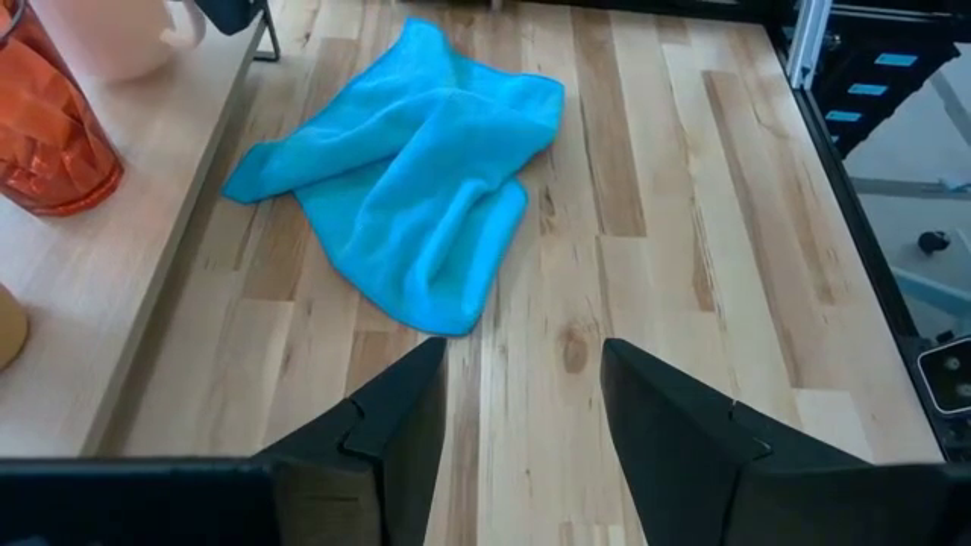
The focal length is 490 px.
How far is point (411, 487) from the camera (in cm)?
7.8
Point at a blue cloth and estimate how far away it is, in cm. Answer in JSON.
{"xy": [399, 164], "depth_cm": 37.6}
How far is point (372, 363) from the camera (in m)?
0.33
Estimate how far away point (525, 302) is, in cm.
36.3
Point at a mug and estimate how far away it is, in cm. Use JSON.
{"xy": [116, 38], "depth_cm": 32.7}
